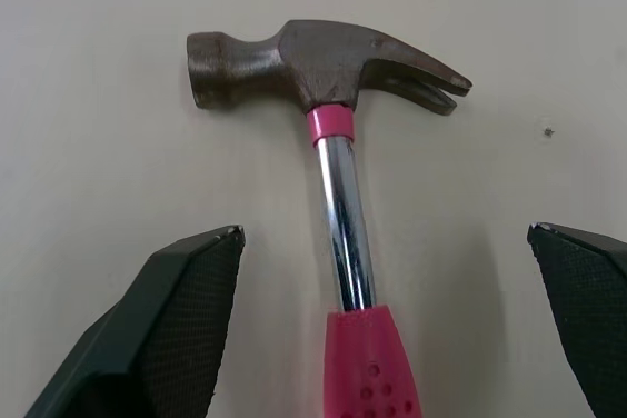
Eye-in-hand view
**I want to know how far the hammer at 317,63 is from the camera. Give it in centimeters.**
11.7 cm

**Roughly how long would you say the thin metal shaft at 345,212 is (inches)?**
1.8 in

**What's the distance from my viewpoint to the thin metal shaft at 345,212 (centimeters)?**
11.2 cm

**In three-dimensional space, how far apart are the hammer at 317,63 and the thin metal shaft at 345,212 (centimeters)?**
4.1 cm

